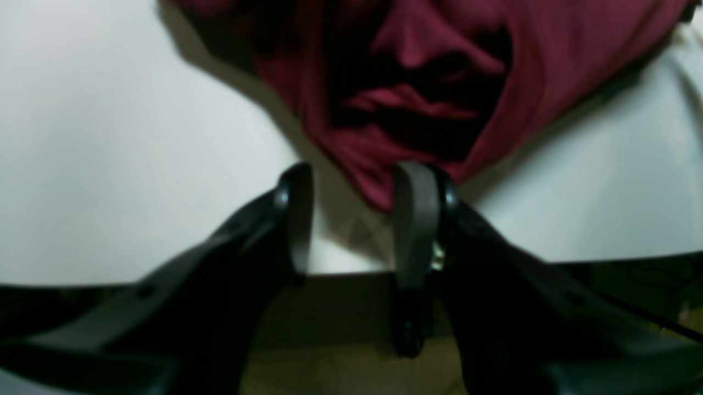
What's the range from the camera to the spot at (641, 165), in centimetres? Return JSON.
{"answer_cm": 17.8}

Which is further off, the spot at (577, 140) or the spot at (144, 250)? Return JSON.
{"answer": "spot at (577, 140)"}

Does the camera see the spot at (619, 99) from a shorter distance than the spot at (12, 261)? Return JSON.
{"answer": false}

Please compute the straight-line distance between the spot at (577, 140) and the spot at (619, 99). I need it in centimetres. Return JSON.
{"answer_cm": 3.6}

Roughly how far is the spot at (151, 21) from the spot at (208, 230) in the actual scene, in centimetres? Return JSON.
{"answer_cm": 9.9}

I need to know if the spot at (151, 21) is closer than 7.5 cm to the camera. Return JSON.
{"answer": false}

